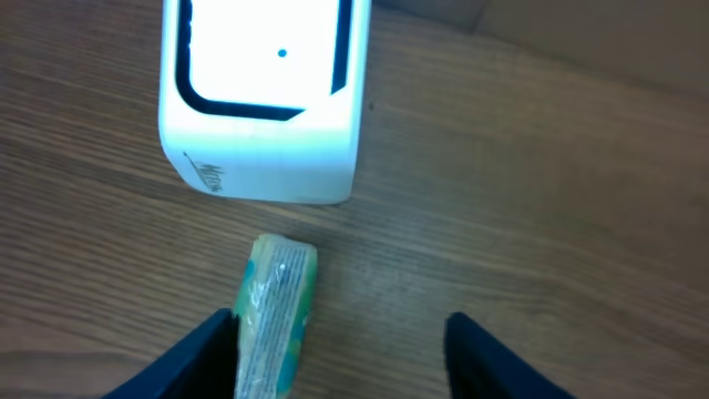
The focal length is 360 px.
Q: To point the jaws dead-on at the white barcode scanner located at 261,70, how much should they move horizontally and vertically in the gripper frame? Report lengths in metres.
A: 0.038 metres left, 0.057 metres up
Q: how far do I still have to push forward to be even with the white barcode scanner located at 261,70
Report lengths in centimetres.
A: approximately 8.8 centimetres
